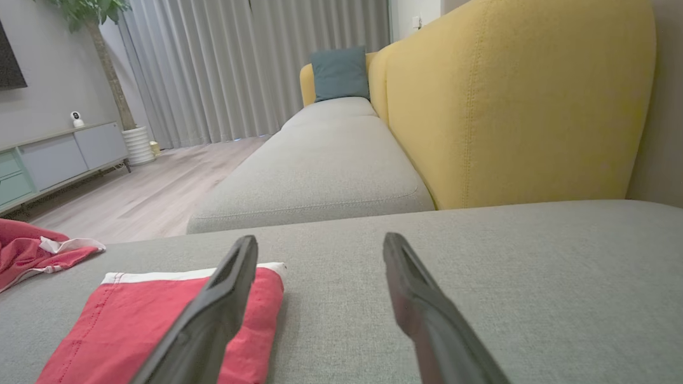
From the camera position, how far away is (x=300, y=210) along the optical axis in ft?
2.111

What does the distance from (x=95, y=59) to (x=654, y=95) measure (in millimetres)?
4044

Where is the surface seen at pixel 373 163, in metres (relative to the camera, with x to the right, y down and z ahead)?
(0.077, -0.070, 0.791)

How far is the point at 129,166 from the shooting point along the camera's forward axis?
9.491 feet

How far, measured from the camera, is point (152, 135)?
12.621 ft

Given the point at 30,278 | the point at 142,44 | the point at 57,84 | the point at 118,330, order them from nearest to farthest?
the point at 118,330, the point at 30,278, the point at 57,84, the point at 142,44

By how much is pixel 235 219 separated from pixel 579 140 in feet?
2.083

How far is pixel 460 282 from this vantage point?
293mm

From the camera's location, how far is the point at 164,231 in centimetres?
145.9

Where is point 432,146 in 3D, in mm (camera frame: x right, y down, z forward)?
(195, -96, 699)

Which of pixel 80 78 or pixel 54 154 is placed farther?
pixel 80 78

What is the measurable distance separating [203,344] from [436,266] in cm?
28.6

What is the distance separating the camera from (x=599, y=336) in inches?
8.87

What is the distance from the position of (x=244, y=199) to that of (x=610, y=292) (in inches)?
24.14

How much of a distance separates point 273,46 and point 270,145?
9.191 feet

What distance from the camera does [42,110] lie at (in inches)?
93.45

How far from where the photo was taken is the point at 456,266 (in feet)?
1.040

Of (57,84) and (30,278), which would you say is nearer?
(30,278)

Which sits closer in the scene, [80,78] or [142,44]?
[80,78]

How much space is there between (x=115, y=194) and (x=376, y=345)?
8.733 ft

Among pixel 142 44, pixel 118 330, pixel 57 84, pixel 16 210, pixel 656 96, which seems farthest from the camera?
pixel 142 44

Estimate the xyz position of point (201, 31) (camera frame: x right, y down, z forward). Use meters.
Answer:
(-1.552, -1.773, 3.464)

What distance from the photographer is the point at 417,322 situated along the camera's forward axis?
0.258 ft
